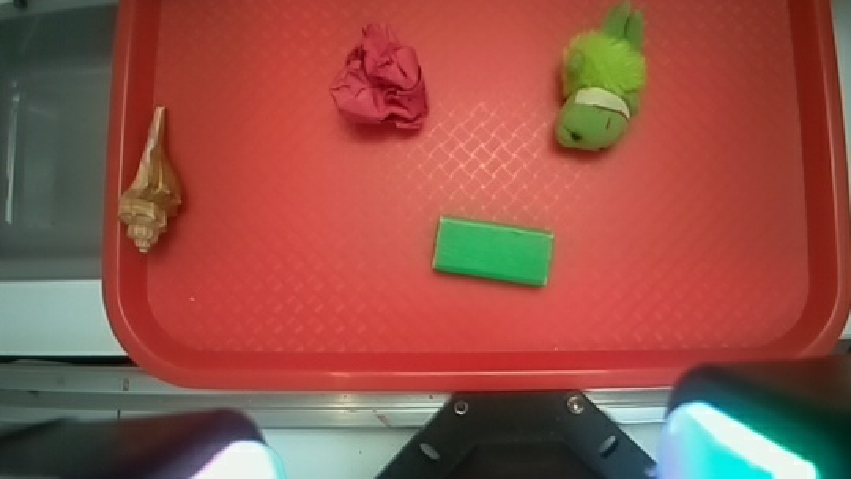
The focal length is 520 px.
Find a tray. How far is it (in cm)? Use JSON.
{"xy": [475, 336], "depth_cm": 27.8}
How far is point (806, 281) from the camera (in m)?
0.286
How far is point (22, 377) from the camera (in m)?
0.275
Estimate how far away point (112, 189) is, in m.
0.261
